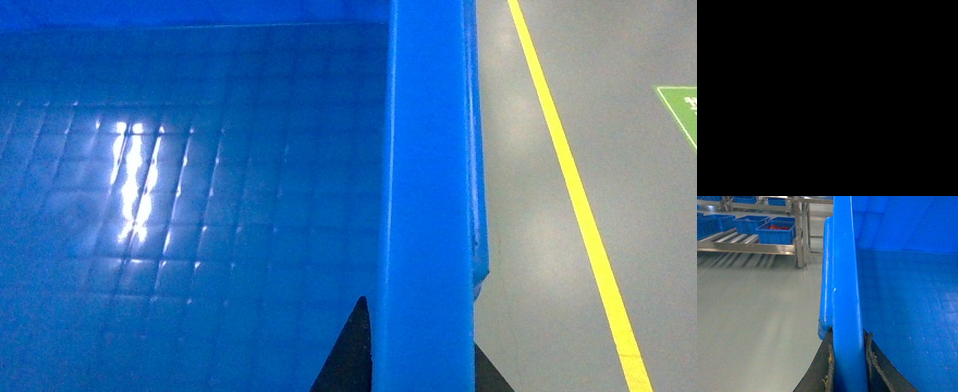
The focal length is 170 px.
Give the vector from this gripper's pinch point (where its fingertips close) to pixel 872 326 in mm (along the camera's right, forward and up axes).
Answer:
(54, 151, -22)

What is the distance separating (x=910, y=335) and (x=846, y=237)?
0.20 m

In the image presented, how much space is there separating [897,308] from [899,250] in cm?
12.8

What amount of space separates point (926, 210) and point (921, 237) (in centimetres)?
5.5

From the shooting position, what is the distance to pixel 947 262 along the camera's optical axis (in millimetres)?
322

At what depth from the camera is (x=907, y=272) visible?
298 millimetres

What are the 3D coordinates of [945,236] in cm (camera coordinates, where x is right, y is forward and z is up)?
(20.7, 29.8, 11.2)

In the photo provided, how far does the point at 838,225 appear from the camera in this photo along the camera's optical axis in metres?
0.12

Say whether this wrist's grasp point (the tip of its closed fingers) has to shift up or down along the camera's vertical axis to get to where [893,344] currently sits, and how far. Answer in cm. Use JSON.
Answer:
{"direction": "down", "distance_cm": 4.5}

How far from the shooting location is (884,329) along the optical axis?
0.25 meters

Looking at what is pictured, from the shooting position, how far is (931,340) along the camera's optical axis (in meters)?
0.24

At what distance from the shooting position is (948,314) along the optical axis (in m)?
0.27

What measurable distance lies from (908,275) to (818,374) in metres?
0.28

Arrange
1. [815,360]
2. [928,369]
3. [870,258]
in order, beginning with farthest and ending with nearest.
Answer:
1. [870,258]
2. [928,369]
3. [815,360]

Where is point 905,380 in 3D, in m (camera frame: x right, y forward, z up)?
(0.028, 0.063, -0.032)

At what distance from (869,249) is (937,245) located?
12.9 centimetres

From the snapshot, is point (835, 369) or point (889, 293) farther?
point (889, 293)

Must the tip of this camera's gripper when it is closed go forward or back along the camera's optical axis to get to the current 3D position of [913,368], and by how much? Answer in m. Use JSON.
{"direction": "forward", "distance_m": 0.122}

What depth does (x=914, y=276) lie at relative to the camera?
0.29m

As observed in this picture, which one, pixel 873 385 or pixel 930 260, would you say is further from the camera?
pixel 930 260

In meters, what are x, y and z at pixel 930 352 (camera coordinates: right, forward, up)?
(0.142, 0.234, -0.078)

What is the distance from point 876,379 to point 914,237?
302 millimetres

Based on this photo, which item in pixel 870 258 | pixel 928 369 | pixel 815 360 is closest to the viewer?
pixel 815 360

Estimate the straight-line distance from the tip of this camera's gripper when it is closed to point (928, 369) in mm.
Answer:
191

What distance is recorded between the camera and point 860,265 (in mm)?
309

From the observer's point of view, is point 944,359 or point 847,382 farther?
point 944,359

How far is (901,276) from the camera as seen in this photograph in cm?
29.5
